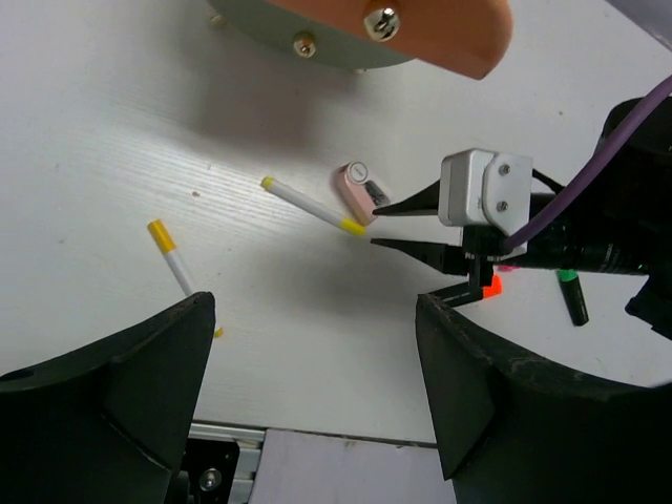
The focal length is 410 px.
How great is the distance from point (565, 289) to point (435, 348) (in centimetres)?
55.6

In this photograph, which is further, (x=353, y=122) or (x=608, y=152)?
(x=353, y=122)

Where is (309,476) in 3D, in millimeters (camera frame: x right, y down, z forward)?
(-20, 230, 428)

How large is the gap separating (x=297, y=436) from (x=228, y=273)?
0.600 feet

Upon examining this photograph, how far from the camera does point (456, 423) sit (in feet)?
0.333

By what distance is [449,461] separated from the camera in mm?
107

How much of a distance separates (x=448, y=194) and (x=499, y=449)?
7.01 inches

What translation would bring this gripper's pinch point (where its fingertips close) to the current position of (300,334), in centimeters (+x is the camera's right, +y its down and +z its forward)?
(-2.3, 6.5, 28.3)

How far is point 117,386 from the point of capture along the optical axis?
82mm

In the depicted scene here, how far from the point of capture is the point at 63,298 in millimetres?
351

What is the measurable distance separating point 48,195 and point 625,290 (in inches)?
30.39

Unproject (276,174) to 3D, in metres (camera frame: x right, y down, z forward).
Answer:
(-0.053, -0.084, 0.426)

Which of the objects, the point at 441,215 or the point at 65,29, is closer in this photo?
the point at 441,215

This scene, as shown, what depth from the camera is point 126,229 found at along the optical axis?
1.216ft

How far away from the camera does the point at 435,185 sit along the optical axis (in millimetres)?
316

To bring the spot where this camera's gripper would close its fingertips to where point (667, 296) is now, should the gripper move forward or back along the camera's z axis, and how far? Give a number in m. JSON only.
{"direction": "forward", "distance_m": 0.099}

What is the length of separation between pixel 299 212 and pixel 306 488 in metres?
0.288

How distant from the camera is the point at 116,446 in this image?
0.082 metres

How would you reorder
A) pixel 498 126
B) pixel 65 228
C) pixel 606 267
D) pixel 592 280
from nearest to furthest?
pixel 606 267 < pixel 65 228 < pixel 498 126 < pixel 592 280

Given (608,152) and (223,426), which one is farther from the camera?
(223,426)

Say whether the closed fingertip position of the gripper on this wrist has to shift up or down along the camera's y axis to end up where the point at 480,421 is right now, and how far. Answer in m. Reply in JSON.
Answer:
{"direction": "down", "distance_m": 0.018}

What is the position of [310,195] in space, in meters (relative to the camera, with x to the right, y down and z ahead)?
(-0.019, -0.064, 0.440)

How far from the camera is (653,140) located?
0.726ft

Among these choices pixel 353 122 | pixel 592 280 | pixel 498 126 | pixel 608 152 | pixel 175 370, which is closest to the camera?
pixel 175 370

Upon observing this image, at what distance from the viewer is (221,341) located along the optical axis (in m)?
0.400

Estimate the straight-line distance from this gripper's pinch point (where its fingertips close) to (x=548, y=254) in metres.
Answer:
0.211

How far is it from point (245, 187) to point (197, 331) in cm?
30.1
